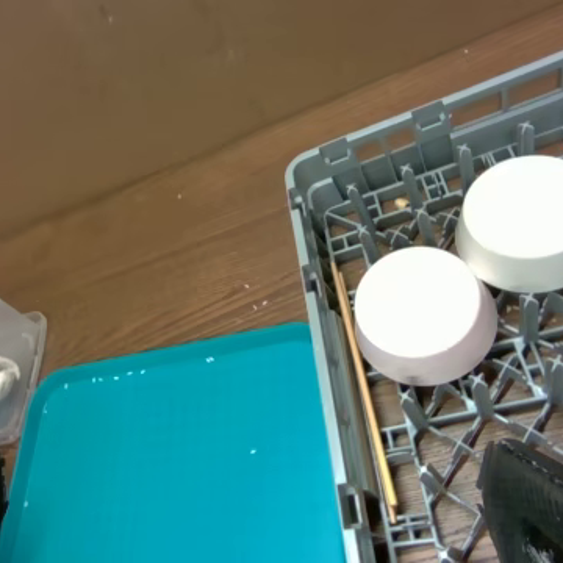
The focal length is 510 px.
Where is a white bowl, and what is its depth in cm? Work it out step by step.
Location: (534, 233)
Endpoints: (533, 157), (533, 291)
Apparent size = 291 - 157 = 134 px
Physical size ≈ 11.0 cm
Depth = focal length * physical size / apparent size = 510 * 11.0 / 134 = 41.9 cm
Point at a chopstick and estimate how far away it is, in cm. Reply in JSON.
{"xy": [338, 280], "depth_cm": 52.7}
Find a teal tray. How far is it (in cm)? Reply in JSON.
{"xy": [172, 469], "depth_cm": 53.2}
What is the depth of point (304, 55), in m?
0.637
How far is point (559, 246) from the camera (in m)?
0.379
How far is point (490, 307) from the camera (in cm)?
39.8
